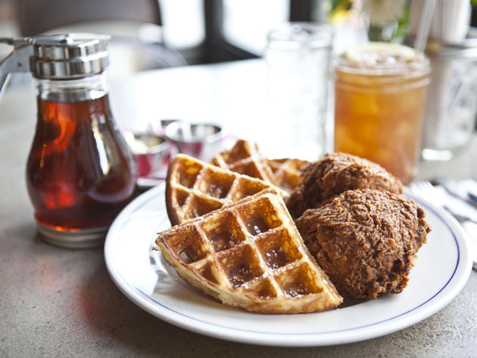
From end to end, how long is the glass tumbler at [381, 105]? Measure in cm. 12.2
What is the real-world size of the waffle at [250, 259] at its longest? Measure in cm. 12.3
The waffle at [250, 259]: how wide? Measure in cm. 7.9
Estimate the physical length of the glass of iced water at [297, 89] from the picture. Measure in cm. 12.7
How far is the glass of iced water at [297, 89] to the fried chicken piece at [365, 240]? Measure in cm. 28.0
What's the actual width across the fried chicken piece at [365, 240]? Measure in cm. 7.8
